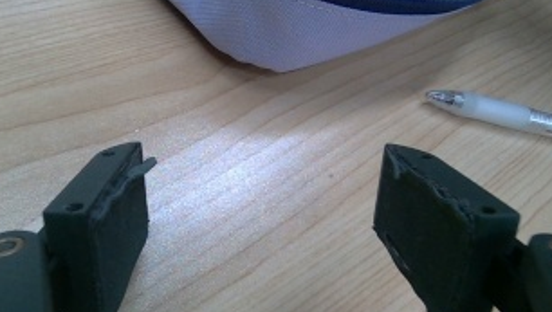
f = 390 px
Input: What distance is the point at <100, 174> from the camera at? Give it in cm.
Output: Maybe 7.7 cm.
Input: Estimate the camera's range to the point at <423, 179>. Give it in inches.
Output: About 3.4 in.
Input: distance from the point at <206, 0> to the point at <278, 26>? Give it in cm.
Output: Just about 2.9 cm.
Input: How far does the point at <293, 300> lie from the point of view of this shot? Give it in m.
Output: Roughly 0.117 m from the viewpoint.
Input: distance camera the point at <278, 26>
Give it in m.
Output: I'd say 0.135 m.
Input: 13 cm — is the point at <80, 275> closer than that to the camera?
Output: yes
